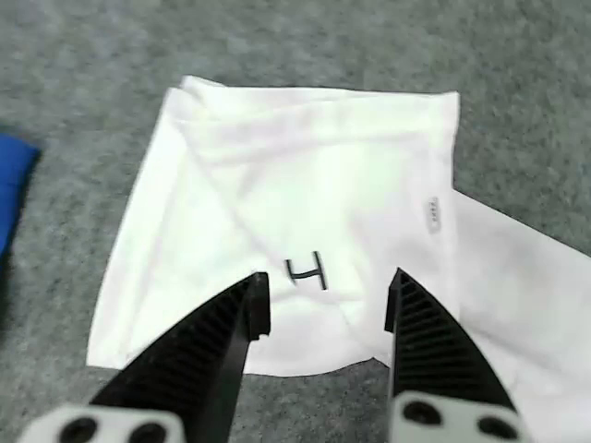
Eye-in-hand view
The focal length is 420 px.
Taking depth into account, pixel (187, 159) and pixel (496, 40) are 15.2 cm apart.
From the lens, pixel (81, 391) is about 20.7 cm away.
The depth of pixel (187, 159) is 19.0 cm.
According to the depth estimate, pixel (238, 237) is 19.7 cm from the camera.
